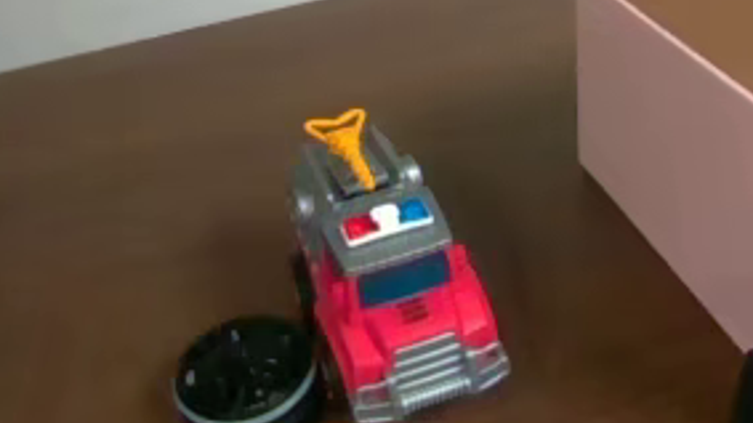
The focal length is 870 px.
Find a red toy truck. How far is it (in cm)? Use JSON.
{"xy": [389, 285], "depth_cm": 28.6}
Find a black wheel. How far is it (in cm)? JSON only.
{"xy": [248, 379], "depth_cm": 30.5}
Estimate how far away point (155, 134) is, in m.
0.504
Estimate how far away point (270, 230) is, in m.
0.409
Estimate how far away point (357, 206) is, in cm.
29.5
